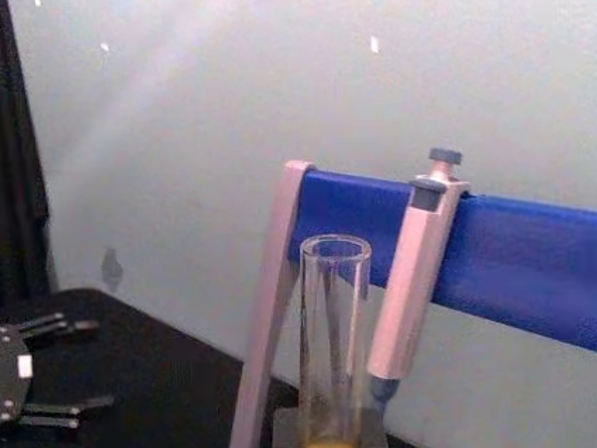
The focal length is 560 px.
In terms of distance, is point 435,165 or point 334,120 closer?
point 435,165

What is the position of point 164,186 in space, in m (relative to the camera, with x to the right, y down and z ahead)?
(-0.174, -0.048, 0.723)

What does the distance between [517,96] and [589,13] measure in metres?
0.067

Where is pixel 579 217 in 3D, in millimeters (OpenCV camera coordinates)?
(144, -3, 282)

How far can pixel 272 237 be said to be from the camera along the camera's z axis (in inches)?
16.34

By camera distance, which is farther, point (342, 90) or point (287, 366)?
point (287, 366)

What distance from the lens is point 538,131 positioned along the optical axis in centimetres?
39.5

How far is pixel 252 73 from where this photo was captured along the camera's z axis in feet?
1.892

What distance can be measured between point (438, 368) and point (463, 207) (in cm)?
21.6

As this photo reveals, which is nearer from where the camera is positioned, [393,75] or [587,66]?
[587,66]

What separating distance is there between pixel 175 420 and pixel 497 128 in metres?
0.407

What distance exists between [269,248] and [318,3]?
235 mm

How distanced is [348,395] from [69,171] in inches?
33.32

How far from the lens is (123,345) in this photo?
0.710 metres

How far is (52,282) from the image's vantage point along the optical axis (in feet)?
3.311

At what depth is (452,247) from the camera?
0.324 m

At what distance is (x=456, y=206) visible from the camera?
32.0 centimetres

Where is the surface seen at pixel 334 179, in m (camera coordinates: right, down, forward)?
(0.025, -0.031, 0.391)

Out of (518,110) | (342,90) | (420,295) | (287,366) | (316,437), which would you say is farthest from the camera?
(287,366)

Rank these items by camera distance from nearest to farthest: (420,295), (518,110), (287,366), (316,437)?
(316,437), (420,295), (518,110), (287,366)

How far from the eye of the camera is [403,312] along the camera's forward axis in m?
0.312

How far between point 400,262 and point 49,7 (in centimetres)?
73.3

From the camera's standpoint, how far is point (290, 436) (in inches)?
5.52
